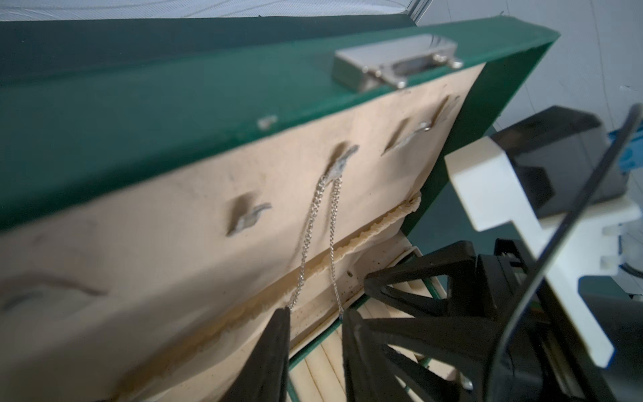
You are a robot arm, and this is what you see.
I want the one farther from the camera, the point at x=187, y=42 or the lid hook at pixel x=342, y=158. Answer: point at x=187, y=42
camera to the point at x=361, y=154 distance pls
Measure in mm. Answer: 96
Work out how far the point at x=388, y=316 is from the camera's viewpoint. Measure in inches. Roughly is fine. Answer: 7
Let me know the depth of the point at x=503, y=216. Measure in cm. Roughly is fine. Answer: 9
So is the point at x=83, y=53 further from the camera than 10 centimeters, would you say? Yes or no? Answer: Yes.
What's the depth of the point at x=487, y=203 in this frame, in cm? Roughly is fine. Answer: 9
